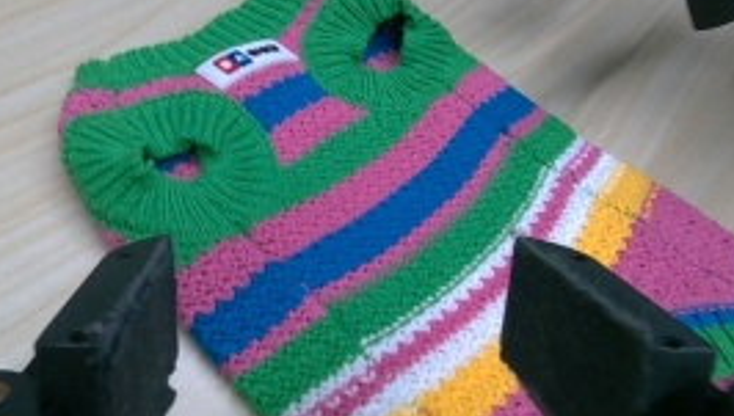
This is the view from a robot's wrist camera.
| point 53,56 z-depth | 209 mm |
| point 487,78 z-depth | 244 mm |
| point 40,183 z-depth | 172 mm |
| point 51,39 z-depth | 214 mm |
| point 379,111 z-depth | 221 mm |
